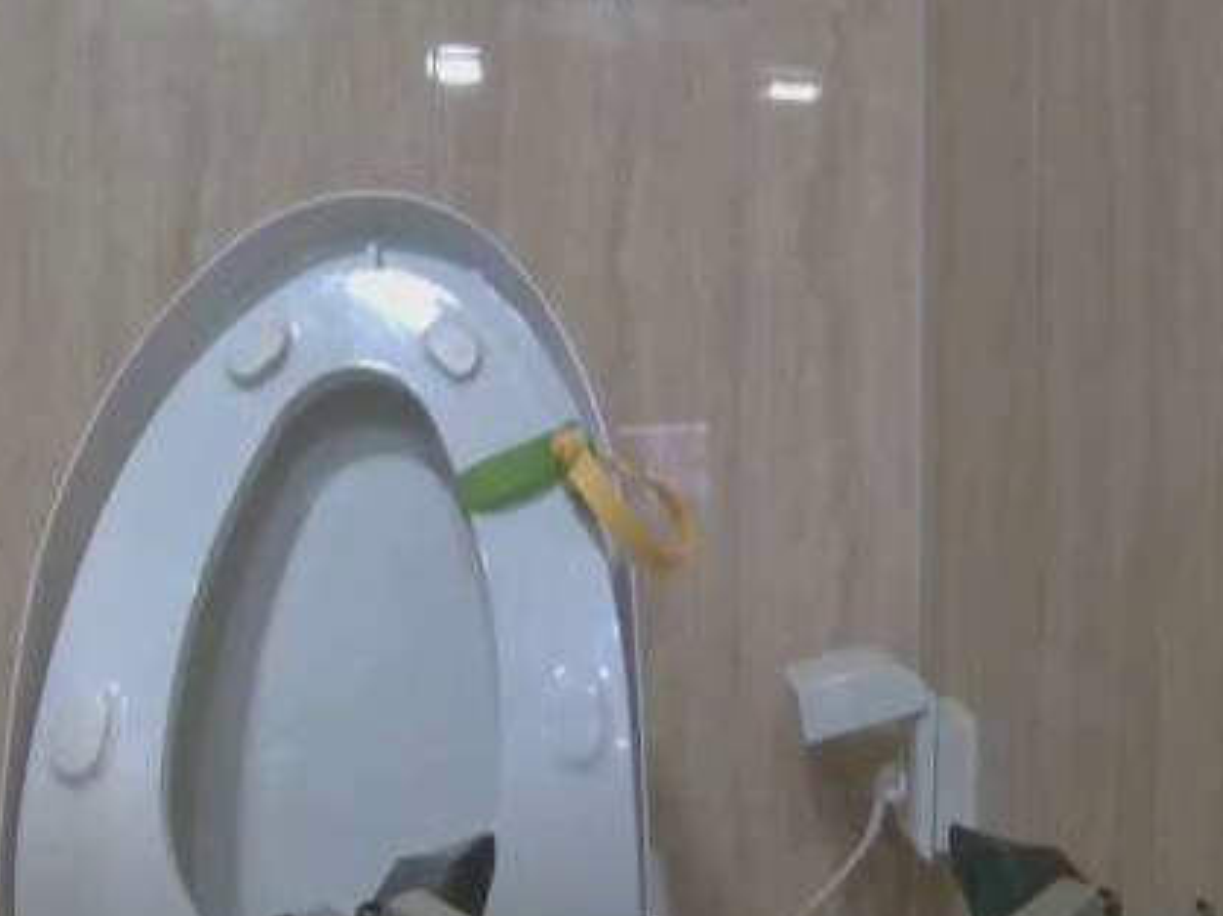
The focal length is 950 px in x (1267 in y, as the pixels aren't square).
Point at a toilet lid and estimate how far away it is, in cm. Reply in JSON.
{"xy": [294, 674], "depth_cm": 63.2}
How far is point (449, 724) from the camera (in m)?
0.636
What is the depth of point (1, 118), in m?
0.871
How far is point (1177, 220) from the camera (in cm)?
53.7
